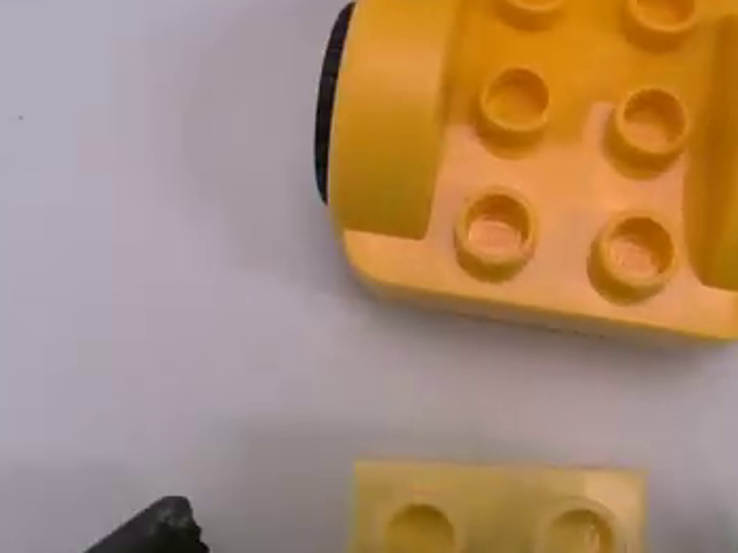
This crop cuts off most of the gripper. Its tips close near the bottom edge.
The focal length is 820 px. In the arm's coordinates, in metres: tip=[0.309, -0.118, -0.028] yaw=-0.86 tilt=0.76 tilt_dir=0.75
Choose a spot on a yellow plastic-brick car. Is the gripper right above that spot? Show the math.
Yellow plastic-brick car: at (585, 118)
Where the gripper would land: (469, 545)
Gap right in the image ≈ 0.014 m
Gap up in the image ≈ 0.049 m
Image right, in the arm's axes = (cos(yaw), sin(yaw)) = (cos(-0.86), sin(-0.86)) = (0.652, -0.758)
Image up, in the arm's axes = (-sin(yaw), cos(yaw)) = (0.758, 0.652)
Move = gap right × image right + gap up × image up = 0.014 × (0.652, -0.758) + 0.049 × (0.758, 0.652) = (0.046, 0.021) m
Target = tip + move = (0.309, -0.118) + (0.046, 0.021) = (0.355, -0.097) m
Distance to move = √(0.046² + 0.021²) = 0.051 m
Lined up (within 0.02 m)? 0.051 ≥ 0.02, so no
